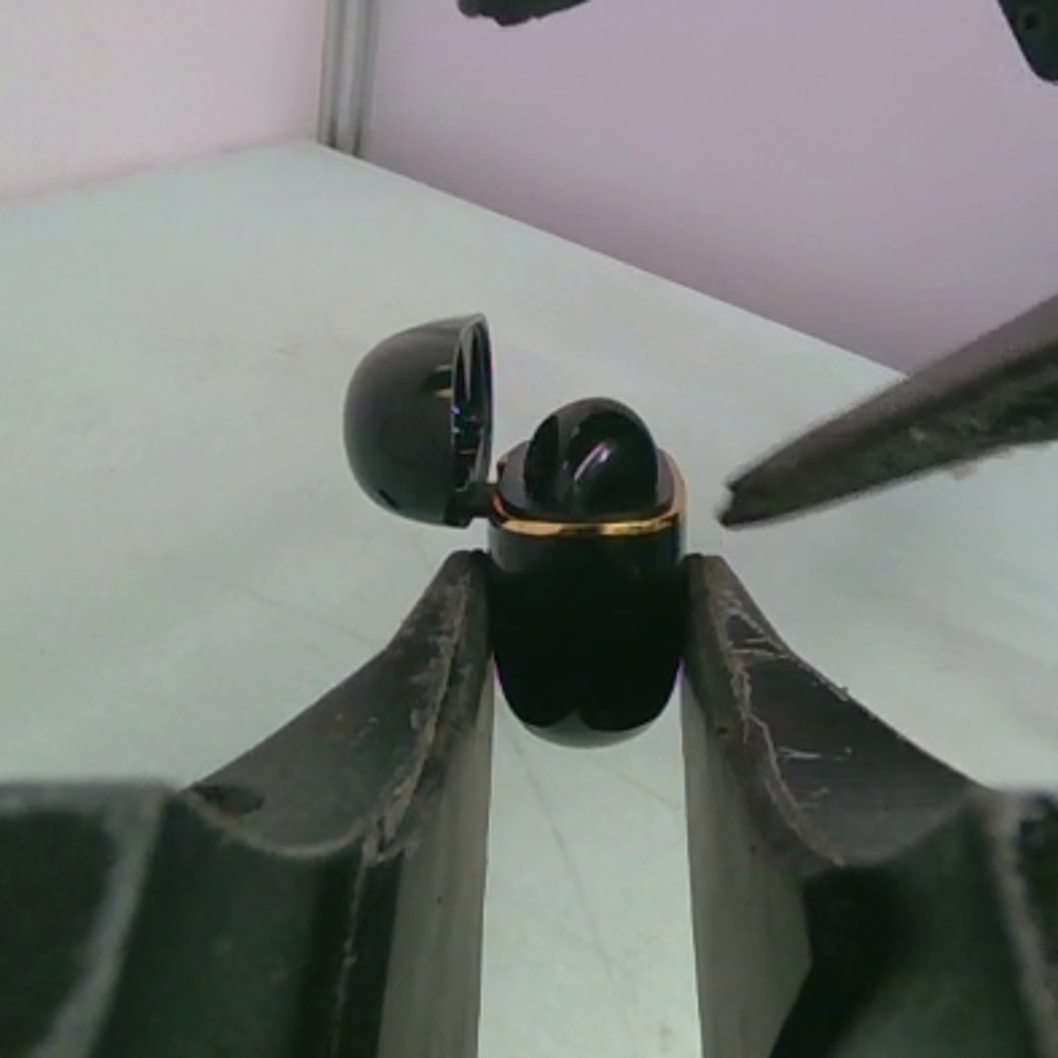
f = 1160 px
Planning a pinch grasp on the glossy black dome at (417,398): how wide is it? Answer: About 15mm.
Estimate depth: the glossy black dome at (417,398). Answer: About 121mm.
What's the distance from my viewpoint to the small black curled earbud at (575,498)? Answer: About 124mm.
